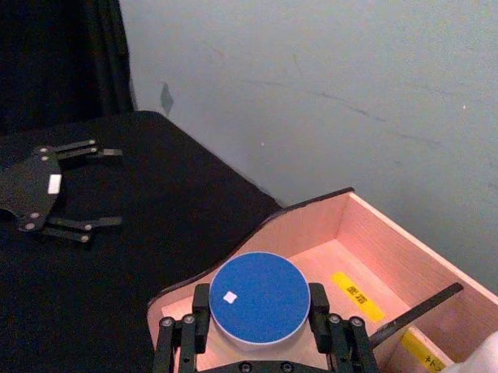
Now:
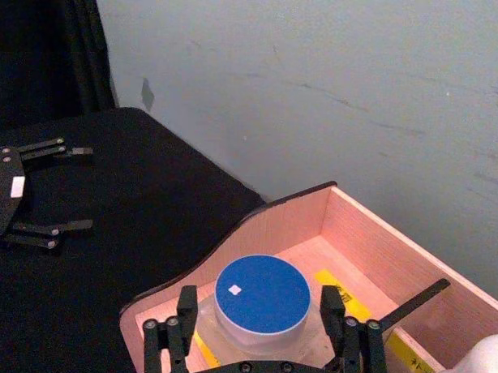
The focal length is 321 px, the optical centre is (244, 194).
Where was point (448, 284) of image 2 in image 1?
[462, 288]
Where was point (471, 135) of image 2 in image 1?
[486, 146]
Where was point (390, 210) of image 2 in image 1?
[405, 216]
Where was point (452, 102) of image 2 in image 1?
[467, 114]
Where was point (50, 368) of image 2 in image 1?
[81, 357]
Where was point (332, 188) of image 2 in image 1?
[350, 194]
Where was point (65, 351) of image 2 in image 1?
[94, 342]
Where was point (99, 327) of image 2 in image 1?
[124, 321]
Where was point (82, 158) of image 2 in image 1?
[111, 159]
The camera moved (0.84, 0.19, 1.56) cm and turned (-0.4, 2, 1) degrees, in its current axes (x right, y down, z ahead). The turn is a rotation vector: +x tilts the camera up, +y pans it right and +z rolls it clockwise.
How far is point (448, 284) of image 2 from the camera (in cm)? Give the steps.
Same point in image 1: (462, 288)
Lens distortion: small
With the camera's turn undone = (462, 288) rotated by (0.4, -2, -1) degrees = (447, 280)
Parallax in y = 280 - 284 = -4 px, too small to triangulate
Depth by eye ~ 19.3 cm
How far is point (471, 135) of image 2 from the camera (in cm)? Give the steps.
Same point in image 1: (486, 146)
Lens distortion: small
With the camera's turn undone = (486, 146) rotated by (0.4, -2, -1) degrees = (468, 141)
Parallax in y = 141 - 135 = 6 px, too small to triangulate
Depth by eye ~ 23.6 cm
